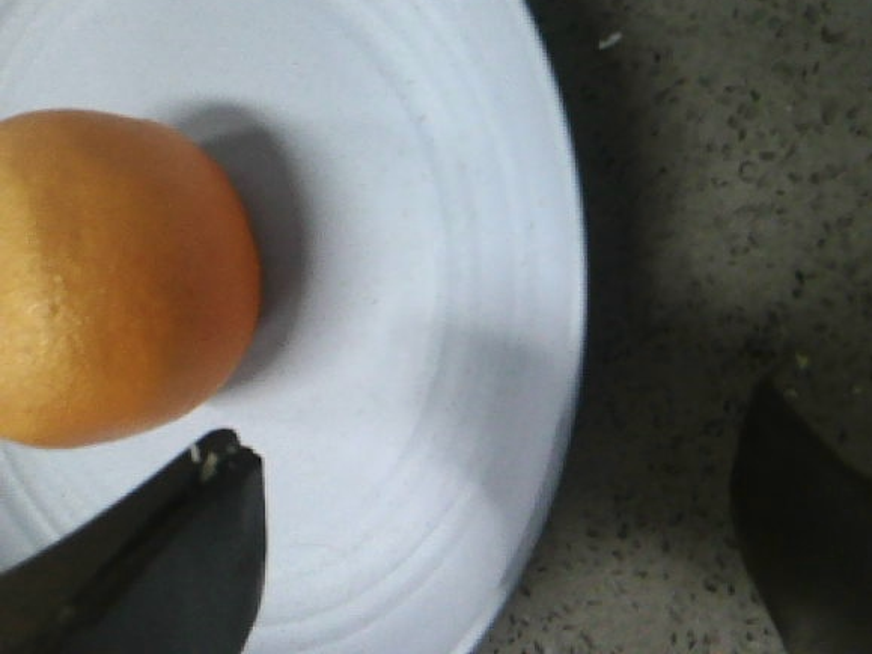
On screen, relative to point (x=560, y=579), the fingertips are higher.
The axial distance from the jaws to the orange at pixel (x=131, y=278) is 1.3in.
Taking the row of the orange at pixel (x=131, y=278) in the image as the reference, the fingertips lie below it.
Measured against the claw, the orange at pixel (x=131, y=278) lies left.
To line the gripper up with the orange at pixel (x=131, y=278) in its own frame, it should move 2.7in to the left and 0.8in up.
